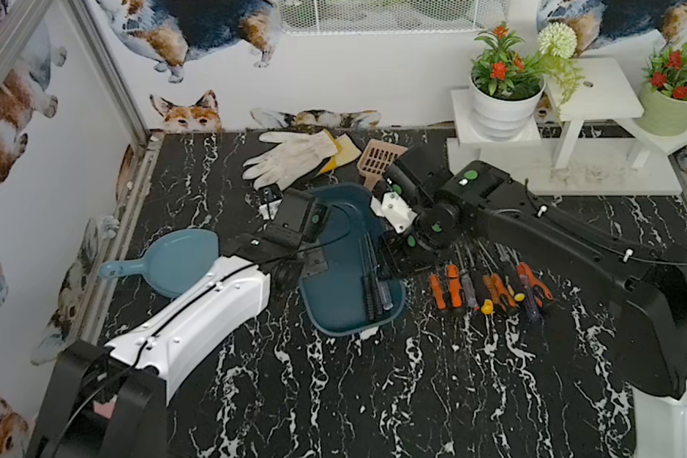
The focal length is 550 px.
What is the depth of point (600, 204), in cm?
111.5
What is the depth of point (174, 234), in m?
1.05
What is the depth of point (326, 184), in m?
1.15
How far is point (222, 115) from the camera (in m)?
1.25
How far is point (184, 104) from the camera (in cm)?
121.4
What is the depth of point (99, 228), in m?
1.10
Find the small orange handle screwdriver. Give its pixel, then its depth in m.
(500, 285), 0.967 m
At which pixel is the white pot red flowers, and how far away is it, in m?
(506, 85), 0.889 m
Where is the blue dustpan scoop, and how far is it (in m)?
(165, 263), 1.029 m
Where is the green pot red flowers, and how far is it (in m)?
(672, 94), 0.939 m
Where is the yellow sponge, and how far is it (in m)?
(347, 149), 1.193 m
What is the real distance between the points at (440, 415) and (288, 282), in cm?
37.3
